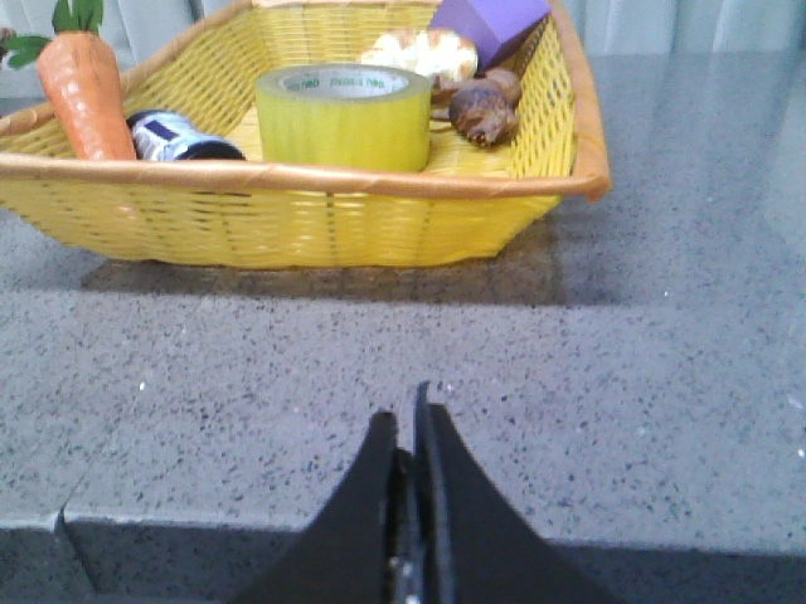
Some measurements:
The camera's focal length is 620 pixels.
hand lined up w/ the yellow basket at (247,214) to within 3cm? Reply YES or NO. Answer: NO
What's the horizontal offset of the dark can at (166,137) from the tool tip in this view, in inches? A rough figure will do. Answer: left: 5in
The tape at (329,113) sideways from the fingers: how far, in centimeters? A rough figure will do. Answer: left: 4cm
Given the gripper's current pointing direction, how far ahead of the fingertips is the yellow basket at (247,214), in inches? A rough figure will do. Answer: 6in
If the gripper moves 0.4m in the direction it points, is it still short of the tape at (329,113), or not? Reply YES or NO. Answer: NO
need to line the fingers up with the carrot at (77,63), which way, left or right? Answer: left
